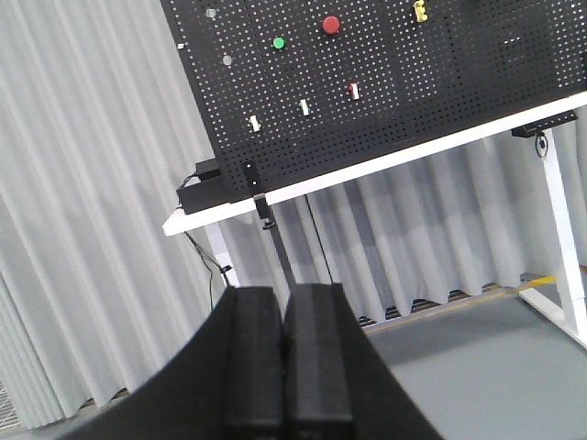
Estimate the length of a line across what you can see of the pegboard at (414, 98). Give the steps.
True size ≈ 88.3 cm
Edges: (195, 98), (558, 98)
Apparent size = 558 - 195 = 363 px
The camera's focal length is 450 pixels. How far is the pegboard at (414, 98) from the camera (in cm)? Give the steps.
Distance from the camera = focal length × true size / apparent size = 450 × 88.3 / 363 = 109.5 cm
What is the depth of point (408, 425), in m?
0.07
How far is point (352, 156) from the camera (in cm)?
112.7
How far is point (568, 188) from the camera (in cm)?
183.2
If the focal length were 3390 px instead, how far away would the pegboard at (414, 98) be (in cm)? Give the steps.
Distance from the camera = focal length × true size / apparent size = 3390 × 88.3 / 363 = 824.6 cm
